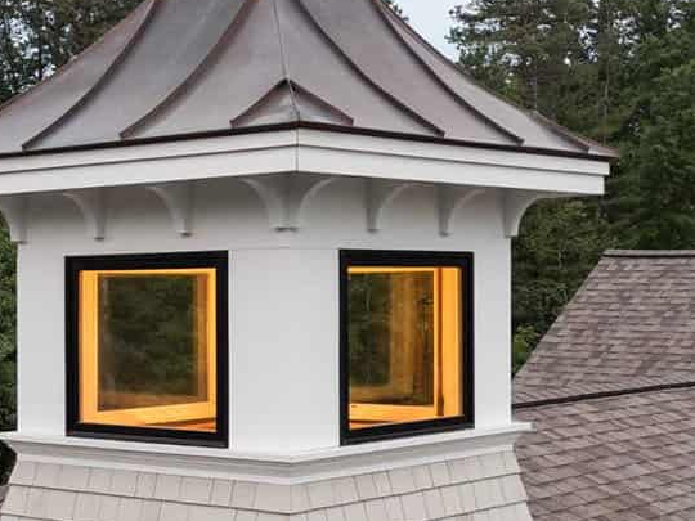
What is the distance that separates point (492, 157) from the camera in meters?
5.08

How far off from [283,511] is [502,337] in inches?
55.2

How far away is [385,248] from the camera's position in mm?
4991

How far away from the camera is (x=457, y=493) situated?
5.34 meters

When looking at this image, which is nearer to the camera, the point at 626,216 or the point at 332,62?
the point at 332,62

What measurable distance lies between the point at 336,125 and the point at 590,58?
4860cm

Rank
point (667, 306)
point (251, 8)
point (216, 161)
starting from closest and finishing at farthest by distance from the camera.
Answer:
point (216, 161) < point (251, 8) < point (667, 306)

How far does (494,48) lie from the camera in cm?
4505

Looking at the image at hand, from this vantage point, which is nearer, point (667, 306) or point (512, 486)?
point (512, 486)

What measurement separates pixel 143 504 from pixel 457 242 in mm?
1639

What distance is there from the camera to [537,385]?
16.7 metres

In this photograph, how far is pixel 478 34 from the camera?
153ft

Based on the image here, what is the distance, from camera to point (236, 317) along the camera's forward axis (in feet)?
15.6

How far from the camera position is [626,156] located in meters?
40.3

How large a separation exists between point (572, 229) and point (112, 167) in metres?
33.9

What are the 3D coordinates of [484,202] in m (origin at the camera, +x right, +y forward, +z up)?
(0.57, 5.45, 0.24)

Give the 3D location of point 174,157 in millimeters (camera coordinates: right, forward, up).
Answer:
(-609, 4548, 363)

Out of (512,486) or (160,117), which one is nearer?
(160,117)

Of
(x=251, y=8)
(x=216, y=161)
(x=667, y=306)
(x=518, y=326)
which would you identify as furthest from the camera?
(x=518, y=326)

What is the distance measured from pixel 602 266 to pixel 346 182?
14920 millimetres

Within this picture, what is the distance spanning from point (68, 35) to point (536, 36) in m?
17.6

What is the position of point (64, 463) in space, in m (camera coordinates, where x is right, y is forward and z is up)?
(-1.14, 5.21, -0.82)

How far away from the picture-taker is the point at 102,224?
510 centimetres
